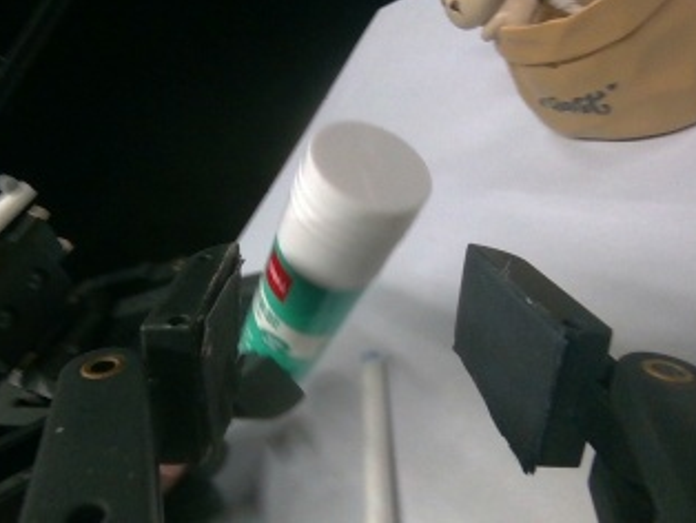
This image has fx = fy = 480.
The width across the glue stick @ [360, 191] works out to 2.2 centimetres.
